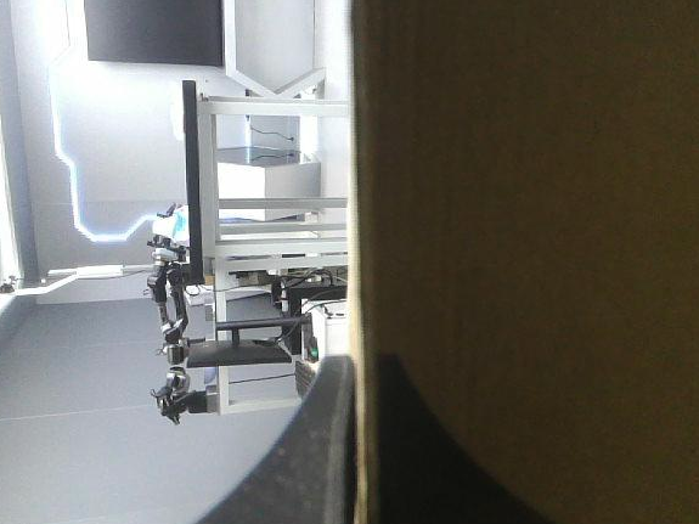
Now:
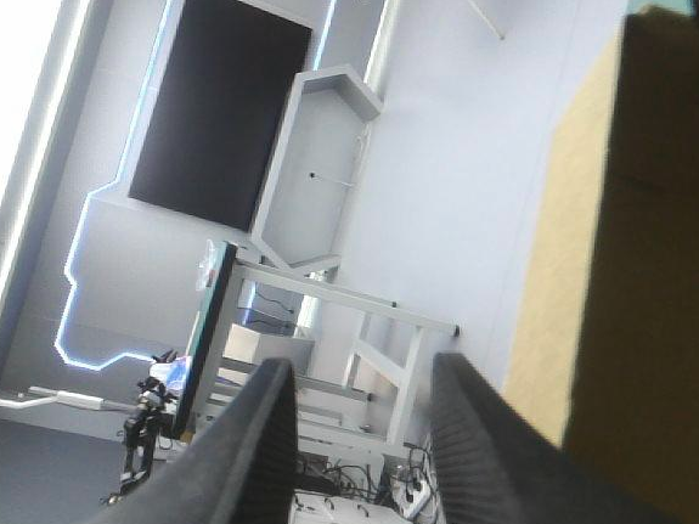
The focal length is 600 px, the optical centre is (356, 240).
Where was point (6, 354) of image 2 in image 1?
[35, 245]
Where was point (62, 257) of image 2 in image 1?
[49, 140]
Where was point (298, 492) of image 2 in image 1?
[327, 303]
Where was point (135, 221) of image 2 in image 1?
[106, 85]
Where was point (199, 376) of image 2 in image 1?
[200, 222]
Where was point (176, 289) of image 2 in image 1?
[172, 145]
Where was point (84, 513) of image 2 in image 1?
[155, 363]
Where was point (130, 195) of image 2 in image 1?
[91, 57]
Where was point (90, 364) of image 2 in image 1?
[116, 236]
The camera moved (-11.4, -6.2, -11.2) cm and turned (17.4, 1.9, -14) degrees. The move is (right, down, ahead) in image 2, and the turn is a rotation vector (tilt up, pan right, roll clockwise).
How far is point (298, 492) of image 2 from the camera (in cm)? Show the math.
Match in image 1: (327, 303)
Lens distortion: small
Without the rotation = (327, 303) rotated by (-17.4, -1.9, 14) degrees = (265, 485)
Shift in x = 265 - 298 = -33 px
Pixels from centre = 265 - 356 = -91 px
Depth = (focal length × move right - pixels from centre × move ahead) / shift = (600 × (-11.4) - (-91) × (-11.2)) / (-33) = (-6840 - 1019.2) / (-33) = -7859.2 / (-33) = 238.2 cm
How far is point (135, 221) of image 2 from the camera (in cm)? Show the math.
Match in image 1: (106, 85)
Lens distortion: small
Without the rotation = (106, 85) rotated by (-17.4, -1.9, 14) degrees = (116, 212)
Shift in x = 116 - 135 = -19 px
Pixels from centre = 116 - 356 = -240 px
Depth = (focal length × move right - pixels from centre × move ahead) / shift = (600 × (-11.4) - (-240) × (-11.2)) / (-19) = (-6840 - 2688) / (-19) = -9528 / (-19) = 501.5 cm
